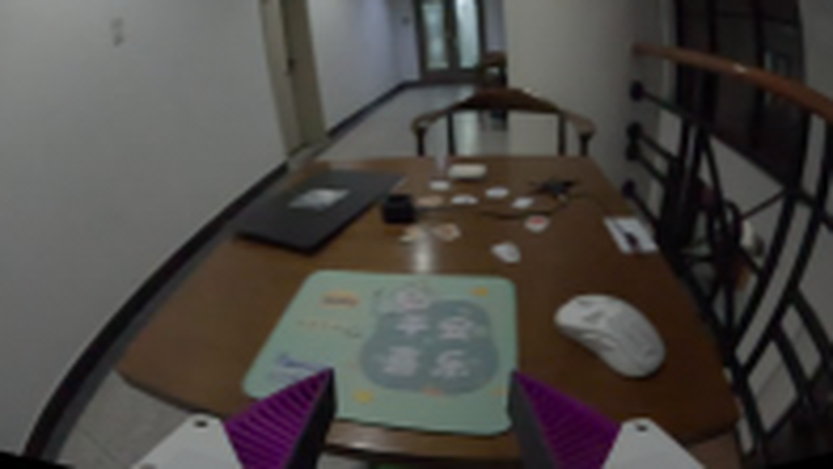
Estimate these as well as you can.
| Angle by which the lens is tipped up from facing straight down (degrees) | 60° |
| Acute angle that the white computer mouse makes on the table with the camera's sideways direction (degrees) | 53° |
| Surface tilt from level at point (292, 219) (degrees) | 1° |
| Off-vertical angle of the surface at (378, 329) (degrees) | 89° |
